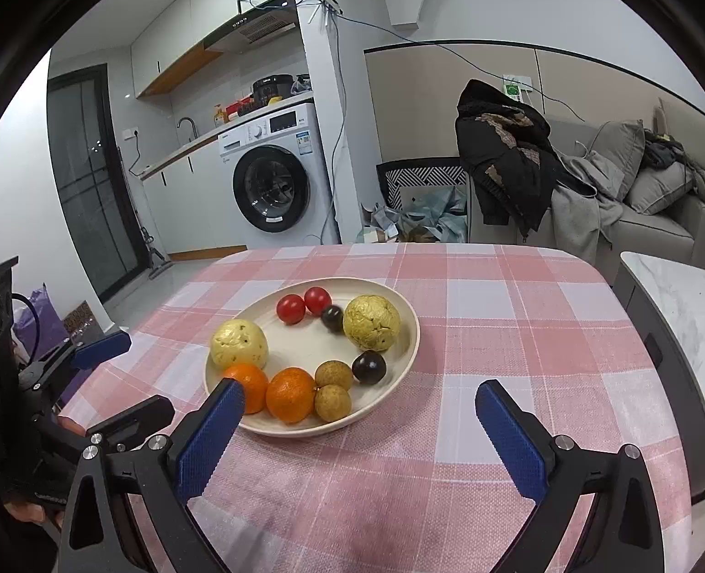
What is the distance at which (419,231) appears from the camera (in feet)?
5.019

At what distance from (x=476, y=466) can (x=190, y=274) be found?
228.5 cm

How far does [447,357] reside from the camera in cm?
22.5

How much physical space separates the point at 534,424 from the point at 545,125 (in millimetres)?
1285

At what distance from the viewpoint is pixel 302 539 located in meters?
0.113

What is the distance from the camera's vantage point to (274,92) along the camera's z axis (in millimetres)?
1702

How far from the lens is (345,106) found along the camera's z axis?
54.42 inches

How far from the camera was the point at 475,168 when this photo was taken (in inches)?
33.11

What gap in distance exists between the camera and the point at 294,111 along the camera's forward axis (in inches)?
50.80

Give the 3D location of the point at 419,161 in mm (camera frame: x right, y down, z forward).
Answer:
(461, -879, 1783)

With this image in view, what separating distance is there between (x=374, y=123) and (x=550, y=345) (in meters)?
2.299

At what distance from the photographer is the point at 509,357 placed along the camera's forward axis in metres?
0.208

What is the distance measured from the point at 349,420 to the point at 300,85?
1827 mm

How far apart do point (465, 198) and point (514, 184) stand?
1015mm

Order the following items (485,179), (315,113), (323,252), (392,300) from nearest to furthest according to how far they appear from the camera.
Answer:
(392,300) → (323,252) → (485,179) → (315,113)

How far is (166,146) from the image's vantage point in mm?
2266

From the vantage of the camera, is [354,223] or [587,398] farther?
[354,223]

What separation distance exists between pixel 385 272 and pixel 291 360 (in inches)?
7.11

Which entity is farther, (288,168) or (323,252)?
(288,168)

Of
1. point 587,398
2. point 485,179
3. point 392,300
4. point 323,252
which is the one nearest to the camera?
point 587,398

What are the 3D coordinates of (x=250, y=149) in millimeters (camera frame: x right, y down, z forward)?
(-596, -804, 1419)

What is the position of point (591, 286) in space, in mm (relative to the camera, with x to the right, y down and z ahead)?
(304, -6, 260)
